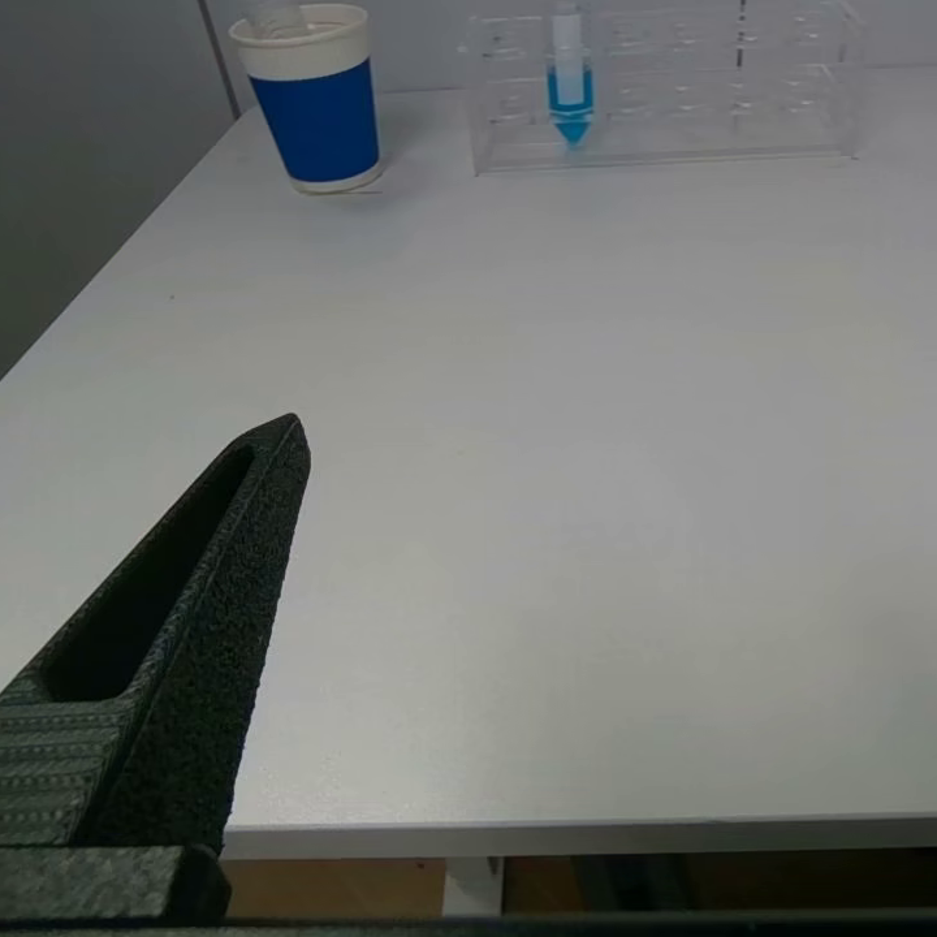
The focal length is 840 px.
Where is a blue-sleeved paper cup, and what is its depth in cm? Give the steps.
Pixel: (310, 69)
Opposite edges: (264, 112), (370, 86)
Span in pixels = √((370 - 264)² + (112 - 86)²) = 109 px
Actual span ≈ 6.3 cm
Distance = focal length × actual span / span in pixels = 840 × 6.3 / 109 = 48.6 cm
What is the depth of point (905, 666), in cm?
24.5
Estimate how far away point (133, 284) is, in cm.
44.5
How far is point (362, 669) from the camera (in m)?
0.25
